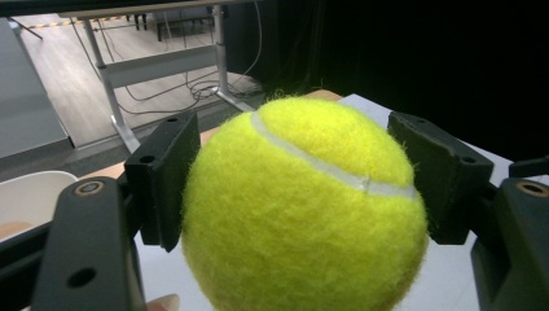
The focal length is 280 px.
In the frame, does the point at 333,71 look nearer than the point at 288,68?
Yes

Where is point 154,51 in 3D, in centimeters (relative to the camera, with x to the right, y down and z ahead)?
(-128.7, -112.4, 301.1)

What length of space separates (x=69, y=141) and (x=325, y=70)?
59.96 inches

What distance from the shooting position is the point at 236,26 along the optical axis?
78.14 inches

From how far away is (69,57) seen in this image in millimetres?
2822

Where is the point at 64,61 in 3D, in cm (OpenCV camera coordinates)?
(-206.0, -92.2, 273.1)

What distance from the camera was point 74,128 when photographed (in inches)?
69.76

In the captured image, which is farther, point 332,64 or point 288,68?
point 288,68

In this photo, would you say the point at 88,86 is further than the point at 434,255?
Yes

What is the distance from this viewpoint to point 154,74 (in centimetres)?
178.0

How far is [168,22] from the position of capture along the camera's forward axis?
3.44 m

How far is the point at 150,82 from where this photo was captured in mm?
2395

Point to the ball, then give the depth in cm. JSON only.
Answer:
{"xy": [304, 209], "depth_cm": 5.3}

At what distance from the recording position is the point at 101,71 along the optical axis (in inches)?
61.35

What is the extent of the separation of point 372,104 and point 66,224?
0.69 metres

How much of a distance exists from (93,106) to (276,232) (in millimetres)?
2376

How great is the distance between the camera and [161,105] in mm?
2067

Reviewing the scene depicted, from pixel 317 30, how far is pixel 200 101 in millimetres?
1043
